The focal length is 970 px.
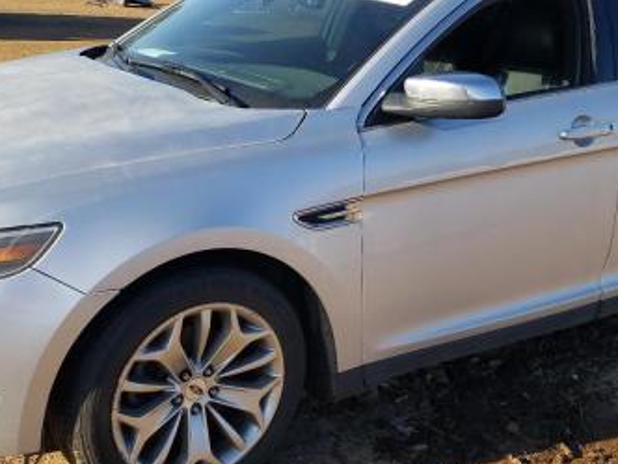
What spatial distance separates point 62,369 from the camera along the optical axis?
8.96 feet

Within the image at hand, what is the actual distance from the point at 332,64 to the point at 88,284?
1.23 metres

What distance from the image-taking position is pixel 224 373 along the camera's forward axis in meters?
3.01

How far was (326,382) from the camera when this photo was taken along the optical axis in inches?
127

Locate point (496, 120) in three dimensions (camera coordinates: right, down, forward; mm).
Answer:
(647, -385, 3366)

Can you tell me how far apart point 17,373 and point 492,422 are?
186 centimetres

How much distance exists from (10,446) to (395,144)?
149 centimetres

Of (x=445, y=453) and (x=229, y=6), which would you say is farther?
(x=229, y=6)

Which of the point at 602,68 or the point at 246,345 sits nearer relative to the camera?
the point at 246,345

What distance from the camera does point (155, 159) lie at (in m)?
2.83

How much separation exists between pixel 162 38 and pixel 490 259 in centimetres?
165

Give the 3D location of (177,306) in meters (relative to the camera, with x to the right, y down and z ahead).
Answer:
(-0.38, 0.22, 2.80)

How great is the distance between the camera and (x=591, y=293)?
384 centimetres

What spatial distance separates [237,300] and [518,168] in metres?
1.15

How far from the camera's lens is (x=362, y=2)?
3.60 metres

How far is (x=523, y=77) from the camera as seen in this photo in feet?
12.0

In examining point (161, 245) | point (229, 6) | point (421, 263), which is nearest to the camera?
point (161, 245)

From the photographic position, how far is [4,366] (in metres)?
2.58

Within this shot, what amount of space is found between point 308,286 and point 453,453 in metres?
0.90

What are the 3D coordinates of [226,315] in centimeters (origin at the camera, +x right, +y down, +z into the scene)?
(-25, 25, 294)

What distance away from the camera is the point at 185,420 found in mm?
2978

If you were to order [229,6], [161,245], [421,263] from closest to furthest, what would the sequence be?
[161,245]
[421,263]
[229,6]

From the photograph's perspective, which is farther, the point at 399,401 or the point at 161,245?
the point at 399,401
